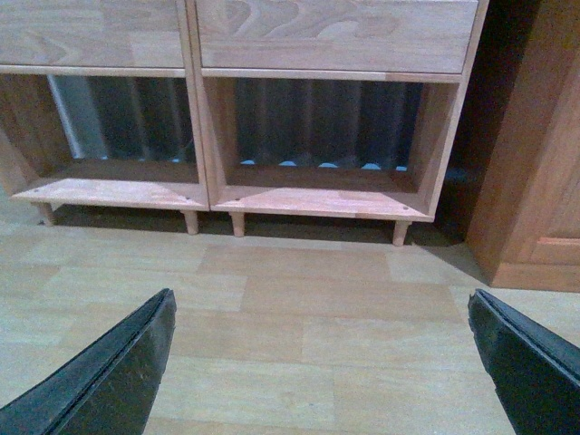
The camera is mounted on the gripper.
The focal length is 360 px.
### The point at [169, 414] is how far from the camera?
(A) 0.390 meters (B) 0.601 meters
(B) 0.601 meters

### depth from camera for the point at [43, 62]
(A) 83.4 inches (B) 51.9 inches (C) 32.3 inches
(C) 32.3 inches

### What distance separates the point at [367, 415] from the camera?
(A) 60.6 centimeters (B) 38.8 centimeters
(A) 60.6 centimeters

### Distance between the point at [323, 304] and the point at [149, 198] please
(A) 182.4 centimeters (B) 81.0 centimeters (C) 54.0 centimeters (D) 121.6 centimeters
(C) 54.0 centimeters

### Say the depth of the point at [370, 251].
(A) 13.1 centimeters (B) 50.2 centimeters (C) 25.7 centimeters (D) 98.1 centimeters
(D) 98.1 centimeters

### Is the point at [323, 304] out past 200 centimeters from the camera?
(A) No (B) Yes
(A) No

